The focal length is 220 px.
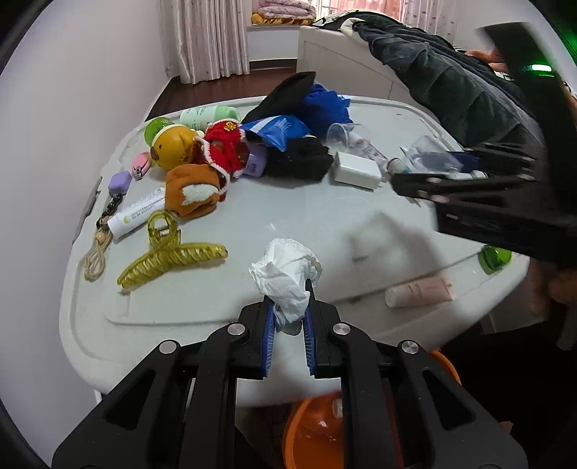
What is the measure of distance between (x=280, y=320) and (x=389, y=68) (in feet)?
2.383

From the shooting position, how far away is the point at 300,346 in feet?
0.495

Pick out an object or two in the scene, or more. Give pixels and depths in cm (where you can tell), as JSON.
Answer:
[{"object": "orange bin", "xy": [310, 429]}, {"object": "pink tube", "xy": [418, 290], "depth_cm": 16.3}, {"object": "white table", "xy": [201, 299], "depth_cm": 16.7}, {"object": "white charger", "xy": [356, 170], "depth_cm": 23.0}, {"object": "crumpled white tissue", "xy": [284, 278]}]

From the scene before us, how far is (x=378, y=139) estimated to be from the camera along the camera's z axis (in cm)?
30.8

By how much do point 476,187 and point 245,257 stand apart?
0.181m

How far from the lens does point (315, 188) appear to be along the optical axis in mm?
240

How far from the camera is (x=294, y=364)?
0.468 ft

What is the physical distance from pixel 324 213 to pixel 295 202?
1.29 inches

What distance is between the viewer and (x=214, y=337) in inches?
2.88

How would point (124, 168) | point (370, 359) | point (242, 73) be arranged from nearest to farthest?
point (370, 359), point (124, 168), point (242, 73)

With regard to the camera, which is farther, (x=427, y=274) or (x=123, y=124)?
(x=123, y=124)

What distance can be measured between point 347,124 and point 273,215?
0.171 m

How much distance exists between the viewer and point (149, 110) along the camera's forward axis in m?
0.944

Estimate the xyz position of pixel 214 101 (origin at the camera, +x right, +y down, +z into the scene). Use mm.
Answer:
(-481, -842, 1171)

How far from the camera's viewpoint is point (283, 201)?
0.750ft

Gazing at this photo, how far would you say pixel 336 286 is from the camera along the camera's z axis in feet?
0.588

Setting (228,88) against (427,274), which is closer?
(427,274)

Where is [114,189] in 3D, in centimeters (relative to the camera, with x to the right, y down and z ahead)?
(-23.0, -6.0, 22.0)
